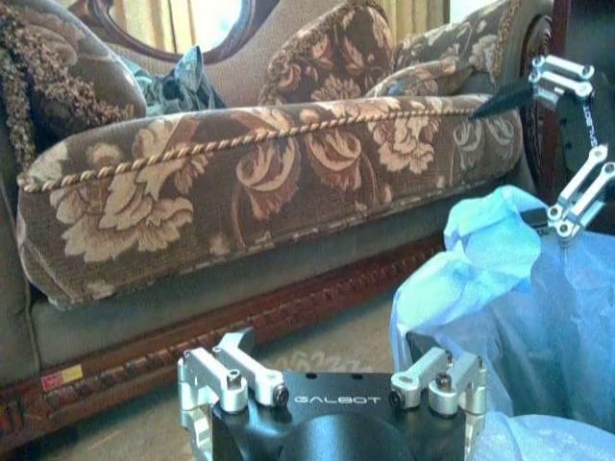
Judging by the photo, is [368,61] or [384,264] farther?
[368,61]

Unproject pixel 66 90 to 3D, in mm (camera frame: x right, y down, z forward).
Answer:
(-429, -188, 542)

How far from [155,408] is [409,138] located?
0.75m

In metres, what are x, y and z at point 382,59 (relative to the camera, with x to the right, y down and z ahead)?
(0.337, -0.629, 1.489)

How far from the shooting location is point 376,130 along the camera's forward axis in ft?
2.41

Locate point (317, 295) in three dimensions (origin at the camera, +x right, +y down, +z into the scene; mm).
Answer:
(13, 111, 762)

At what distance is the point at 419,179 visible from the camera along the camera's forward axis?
2.583ft

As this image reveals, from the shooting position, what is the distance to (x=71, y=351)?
557 mm

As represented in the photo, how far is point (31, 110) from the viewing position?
54.2 cm

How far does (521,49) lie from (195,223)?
1163 millimetres

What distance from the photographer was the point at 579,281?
0.30m

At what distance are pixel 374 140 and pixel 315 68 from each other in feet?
2.34

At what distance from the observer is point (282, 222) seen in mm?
629

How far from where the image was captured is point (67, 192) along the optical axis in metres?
0.47

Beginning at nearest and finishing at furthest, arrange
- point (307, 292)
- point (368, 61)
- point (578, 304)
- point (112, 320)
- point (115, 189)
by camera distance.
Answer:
1. point (578, 304)
2. point (115, 189)
3. point (112, 320)
4. point (307, 292)
5. point (368, 61)

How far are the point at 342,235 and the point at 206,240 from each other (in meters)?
0.35

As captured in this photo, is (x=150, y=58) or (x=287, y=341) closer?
(x=287, y=341)

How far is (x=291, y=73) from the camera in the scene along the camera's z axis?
4.190ft

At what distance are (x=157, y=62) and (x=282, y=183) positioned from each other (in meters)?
0.99

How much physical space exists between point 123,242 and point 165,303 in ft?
0.48

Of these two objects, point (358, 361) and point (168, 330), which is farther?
point (358, 361)

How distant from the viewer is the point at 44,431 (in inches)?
21.37

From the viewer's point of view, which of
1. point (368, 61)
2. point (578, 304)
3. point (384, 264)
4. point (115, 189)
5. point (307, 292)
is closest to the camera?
point (578, 304)
